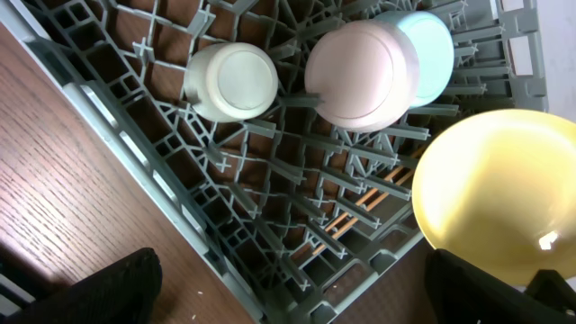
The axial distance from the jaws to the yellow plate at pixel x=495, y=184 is 209 mm.
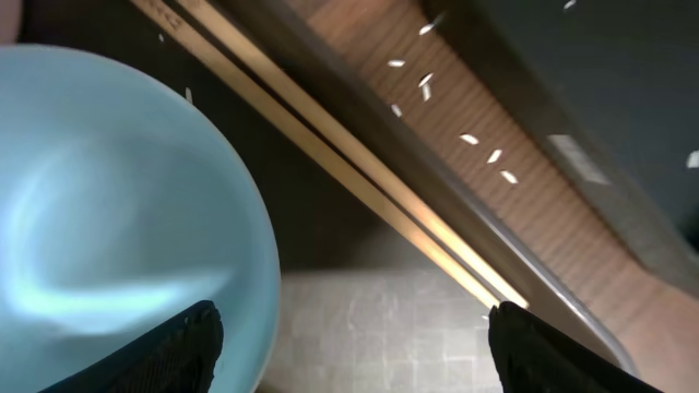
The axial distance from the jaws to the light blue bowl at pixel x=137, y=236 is 44 mm.
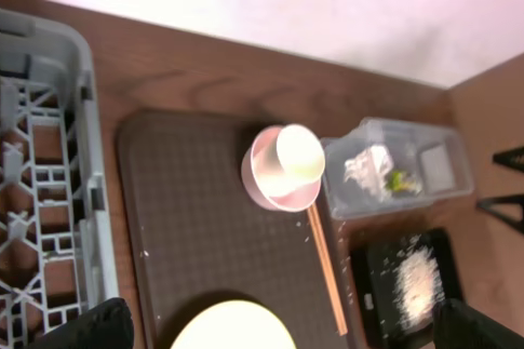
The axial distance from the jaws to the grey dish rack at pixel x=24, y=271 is 180 mm.
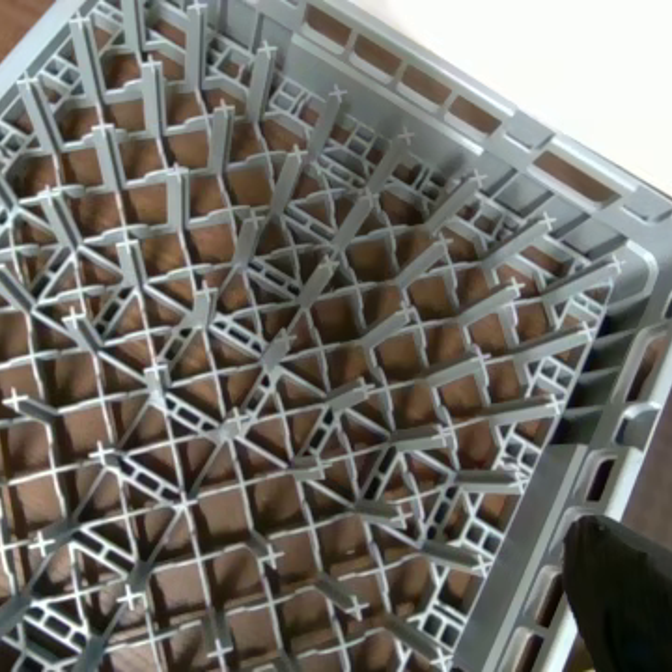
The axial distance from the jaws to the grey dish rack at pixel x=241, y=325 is 323 mm.
